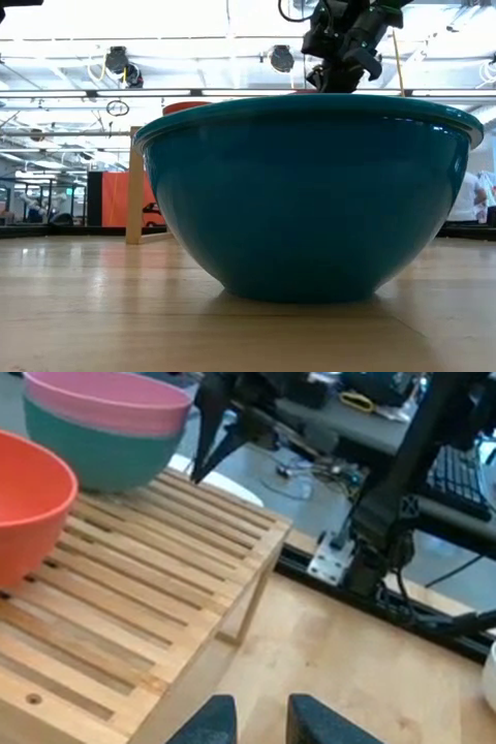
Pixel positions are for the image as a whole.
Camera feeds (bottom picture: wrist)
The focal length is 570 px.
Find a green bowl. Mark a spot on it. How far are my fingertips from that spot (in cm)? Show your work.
Where the fingertips would meet: pixel (265, 725), depth ≈ 11.0 cm
Green bowl: pixel (107, 458), depth ≈ 48.4 cm
Forward = object depth - fingertip depth = 48.4 - 11.0 = 37.4 cm
Right of the fingertips ≈ -10.0 cm
Down from the fingertips ≈ -16.1 cm
Distance = √(forward² + right² + down²) = √(37.4² + (-10.0)² + (-16.1)²) = 41.9 cm
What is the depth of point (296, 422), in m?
0.501
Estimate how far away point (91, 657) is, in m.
0.346
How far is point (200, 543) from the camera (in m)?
0.508
